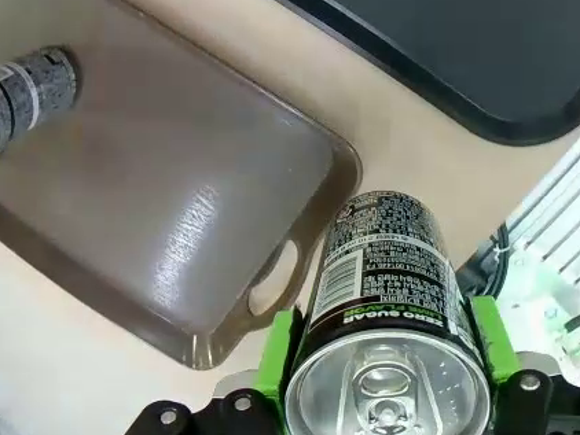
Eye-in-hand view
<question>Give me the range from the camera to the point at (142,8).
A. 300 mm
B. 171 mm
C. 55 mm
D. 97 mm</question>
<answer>A</answer>
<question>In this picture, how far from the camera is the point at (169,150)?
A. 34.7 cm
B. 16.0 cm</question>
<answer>A</answer>
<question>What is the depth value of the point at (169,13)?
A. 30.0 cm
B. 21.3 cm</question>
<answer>A</answer>
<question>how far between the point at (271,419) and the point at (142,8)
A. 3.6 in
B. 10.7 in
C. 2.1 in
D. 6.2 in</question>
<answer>B</answer>
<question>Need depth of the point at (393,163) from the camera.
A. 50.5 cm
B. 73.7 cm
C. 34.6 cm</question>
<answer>C</answer>
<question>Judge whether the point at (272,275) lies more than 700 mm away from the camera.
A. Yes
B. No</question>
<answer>B</answer>
